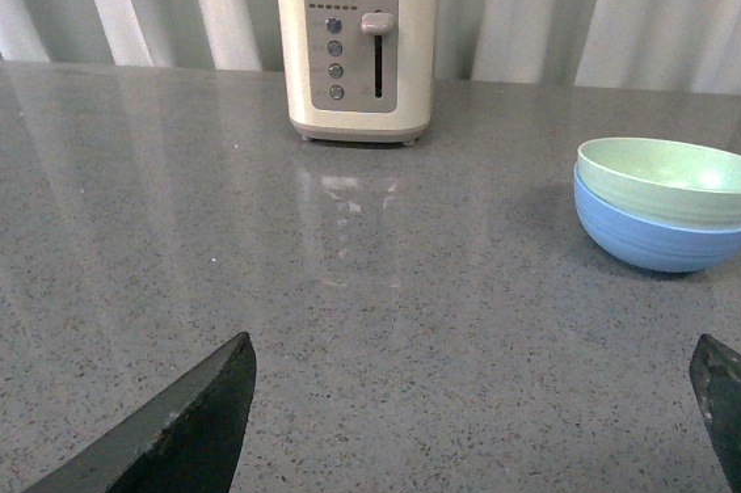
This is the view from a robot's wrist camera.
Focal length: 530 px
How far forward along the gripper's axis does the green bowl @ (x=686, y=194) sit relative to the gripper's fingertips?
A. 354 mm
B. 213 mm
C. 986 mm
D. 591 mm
B

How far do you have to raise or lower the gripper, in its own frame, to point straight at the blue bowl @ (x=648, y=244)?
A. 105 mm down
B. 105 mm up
A

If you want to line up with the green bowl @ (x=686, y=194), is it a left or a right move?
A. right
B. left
A

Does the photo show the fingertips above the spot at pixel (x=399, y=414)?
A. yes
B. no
A

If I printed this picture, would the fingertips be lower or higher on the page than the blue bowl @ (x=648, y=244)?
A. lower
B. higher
A

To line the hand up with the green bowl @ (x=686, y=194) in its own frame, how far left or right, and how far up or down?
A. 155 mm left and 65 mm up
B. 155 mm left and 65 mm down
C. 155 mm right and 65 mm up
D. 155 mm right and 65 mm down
D

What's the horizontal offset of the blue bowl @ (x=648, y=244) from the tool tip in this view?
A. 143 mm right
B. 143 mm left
A

